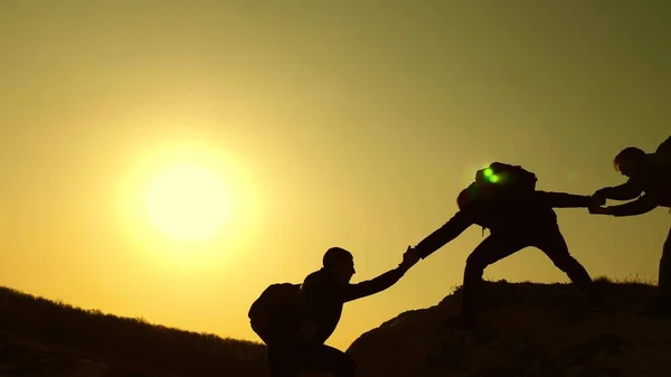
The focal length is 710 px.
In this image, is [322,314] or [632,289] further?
[632,289]

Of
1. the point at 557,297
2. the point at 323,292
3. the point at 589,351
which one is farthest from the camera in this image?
the point at 557,297

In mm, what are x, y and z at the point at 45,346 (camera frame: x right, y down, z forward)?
(-6574, 3572, 16156)

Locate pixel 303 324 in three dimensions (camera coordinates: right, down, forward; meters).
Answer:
(-0.34, 1.43, 7.50)

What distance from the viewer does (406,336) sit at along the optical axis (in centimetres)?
1090

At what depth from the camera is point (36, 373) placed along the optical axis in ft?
44.9

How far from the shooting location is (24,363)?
14.2m

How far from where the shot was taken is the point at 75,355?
15406 mm

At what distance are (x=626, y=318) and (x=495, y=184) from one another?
8.00 feet

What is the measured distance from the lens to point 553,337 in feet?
30.9

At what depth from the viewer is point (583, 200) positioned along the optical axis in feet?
32.0

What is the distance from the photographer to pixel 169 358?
18094 mm

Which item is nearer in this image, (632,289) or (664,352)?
(664,352)

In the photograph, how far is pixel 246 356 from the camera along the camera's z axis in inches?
765

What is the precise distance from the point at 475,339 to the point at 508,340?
0.45 meters

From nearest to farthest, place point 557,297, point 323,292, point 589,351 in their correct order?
point 323,292
point 589,351
point 557,297

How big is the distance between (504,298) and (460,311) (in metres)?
0.72

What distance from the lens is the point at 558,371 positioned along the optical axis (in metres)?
8.77

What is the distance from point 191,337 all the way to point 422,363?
41.5ft

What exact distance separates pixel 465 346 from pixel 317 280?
336cm

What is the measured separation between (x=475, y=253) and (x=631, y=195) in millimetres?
2165

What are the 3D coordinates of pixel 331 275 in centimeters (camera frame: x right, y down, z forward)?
(-4, 92, 749)

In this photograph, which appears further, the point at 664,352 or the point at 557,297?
the point at 557,297
